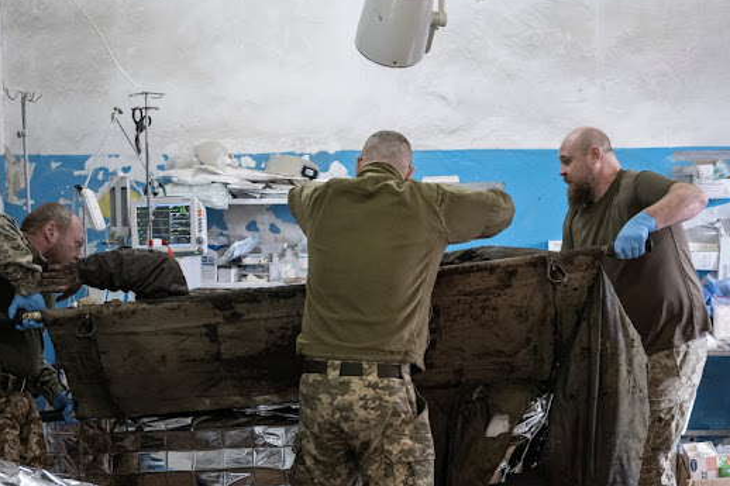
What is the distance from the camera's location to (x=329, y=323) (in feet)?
8.41

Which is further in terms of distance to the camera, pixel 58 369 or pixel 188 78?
pixel 188 78

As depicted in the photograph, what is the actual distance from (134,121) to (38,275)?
75.3 inches

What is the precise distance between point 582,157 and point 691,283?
61 cm

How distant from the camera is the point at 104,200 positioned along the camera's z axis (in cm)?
500

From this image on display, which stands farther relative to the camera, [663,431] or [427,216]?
[663,431]

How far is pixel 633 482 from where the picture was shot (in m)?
2.75

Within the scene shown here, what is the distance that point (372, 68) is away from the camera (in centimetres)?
505

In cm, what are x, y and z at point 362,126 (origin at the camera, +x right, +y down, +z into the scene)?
(-1, -66, 506)

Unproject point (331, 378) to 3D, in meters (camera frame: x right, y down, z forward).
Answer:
(-0.10, 0.39, 2.55)

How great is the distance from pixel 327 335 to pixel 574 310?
0.77m

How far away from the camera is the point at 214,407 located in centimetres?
285

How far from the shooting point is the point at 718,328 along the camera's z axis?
14.9 ft

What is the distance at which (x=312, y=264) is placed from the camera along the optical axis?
2637 millimetres

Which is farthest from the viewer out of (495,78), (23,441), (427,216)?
(495,78)

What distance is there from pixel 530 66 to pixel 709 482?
2334 mm

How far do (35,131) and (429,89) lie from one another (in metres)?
2.26

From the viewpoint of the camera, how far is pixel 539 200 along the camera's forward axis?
4.98 metres

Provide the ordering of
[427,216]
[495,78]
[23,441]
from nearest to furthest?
[427,216] < [23,441] < [495,78]

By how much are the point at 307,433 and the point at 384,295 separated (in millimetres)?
486

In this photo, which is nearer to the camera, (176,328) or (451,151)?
(176,328)

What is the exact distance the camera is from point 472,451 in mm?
2800

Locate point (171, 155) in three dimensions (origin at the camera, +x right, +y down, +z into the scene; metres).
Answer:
(-1.11, -0.50, 5.12)
